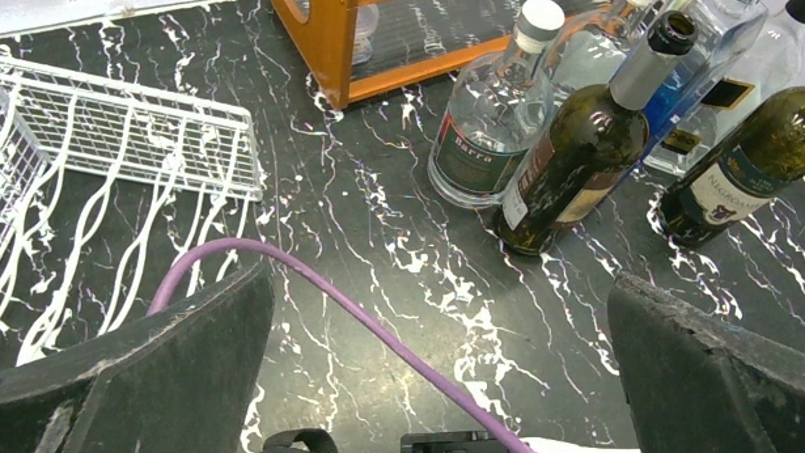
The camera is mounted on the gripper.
### Looking down the gripper's axis, how far ahead of the tips is the wine bottle at x=588, y=148? Tell me briefly.
228 millimetres along the approach axis.

### How should I move, left or right, to get my gripper in line with the wine bottle at x=588, y=148? Answer in a sentence.
I'm going with right.

